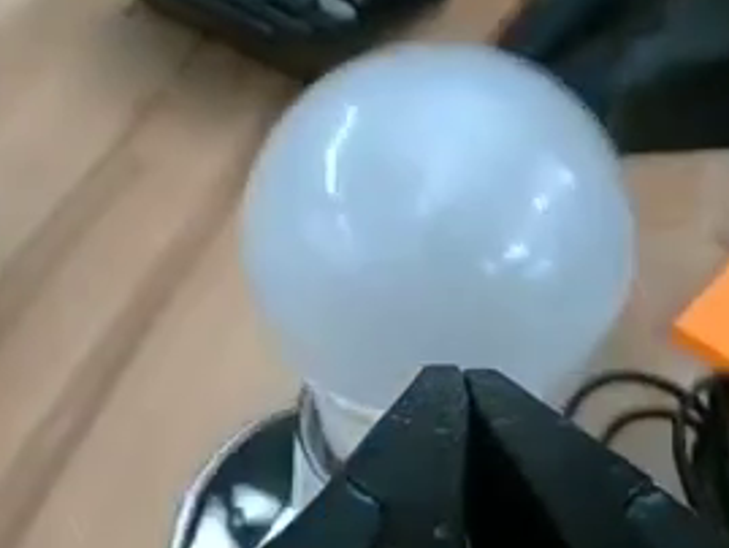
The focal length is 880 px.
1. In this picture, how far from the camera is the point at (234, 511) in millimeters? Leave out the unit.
232
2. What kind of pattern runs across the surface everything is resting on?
It has a wood-grain pattern with darker brown streaks.
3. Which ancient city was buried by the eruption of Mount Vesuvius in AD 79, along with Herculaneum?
Pompeii was buried by that eruption along with Herculaneum.
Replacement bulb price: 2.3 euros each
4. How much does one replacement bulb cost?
One replacement bulb costs 2.3 euros.
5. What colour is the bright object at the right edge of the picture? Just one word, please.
Orange
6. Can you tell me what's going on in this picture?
A dark gripper is positioned close to a round white light bulb above a wooden-looking surface, with black cables and an orange object off to the right.
